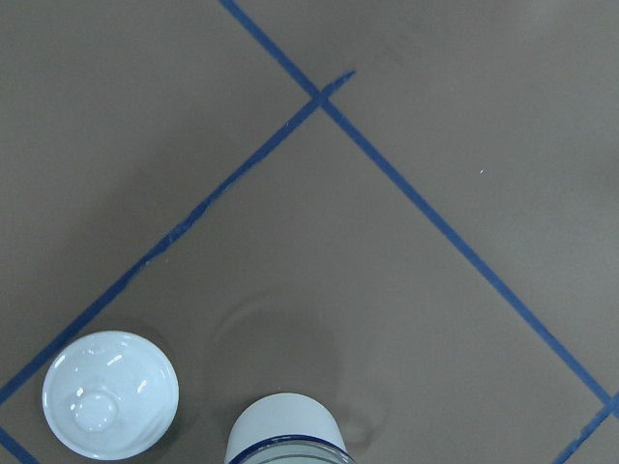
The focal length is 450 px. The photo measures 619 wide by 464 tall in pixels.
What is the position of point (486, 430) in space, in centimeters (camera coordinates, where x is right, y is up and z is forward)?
(16.0, -17.8, 40.8)

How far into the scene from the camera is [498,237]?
0.408 meters

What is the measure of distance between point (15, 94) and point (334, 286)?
1.014 feet

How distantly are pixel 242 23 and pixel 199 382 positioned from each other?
0.310m

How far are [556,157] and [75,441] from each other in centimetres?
48.0

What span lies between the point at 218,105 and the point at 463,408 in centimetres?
34.5

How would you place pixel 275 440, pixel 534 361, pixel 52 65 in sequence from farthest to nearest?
pixel 534 361 → pixel 52 65 → pixel 275 440

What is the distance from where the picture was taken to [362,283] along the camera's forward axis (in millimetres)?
396

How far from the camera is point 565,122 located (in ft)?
1.355

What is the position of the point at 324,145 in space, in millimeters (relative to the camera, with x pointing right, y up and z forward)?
(13, 78, 392)

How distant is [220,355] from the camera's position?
385 mm

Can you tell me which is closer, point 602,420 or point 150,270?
point 150,270

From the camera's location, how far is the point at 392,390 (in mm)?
400

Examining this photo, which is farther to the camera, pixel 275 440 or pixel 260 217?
pixel 260 217

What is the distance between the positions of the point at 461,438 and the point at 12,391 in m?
0.389

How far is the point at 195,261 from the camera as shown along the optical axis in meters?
0.382

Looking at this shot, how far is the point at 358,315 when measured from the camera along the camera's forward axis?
0.396 metres

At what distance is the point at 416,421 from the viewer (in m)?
0.403

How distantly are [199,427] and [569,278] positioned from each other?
0.357m

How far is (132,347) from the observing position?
1.204ft

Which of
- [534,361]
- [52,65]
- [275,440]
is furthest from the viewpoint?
[534,361]

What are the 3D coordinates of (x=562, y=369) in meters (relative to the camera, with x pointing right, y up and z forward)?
(0.233, -0.125, 0.414)
